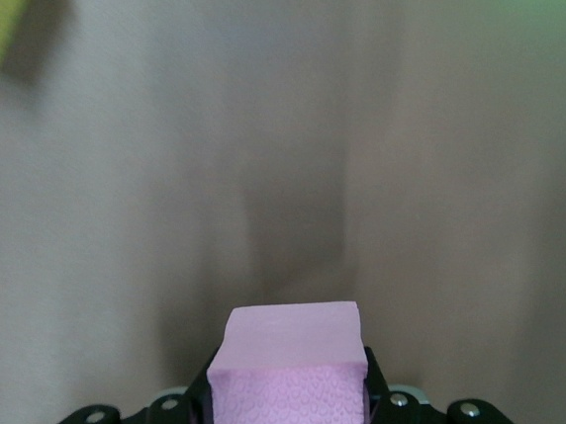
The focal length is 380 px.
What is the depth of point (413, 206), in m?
0.277
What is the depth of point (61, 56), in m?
0.186
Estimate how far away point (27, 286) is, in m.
0.205
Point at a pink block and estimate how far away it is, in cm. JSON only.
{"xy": [287, 374], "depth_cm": 12.5}
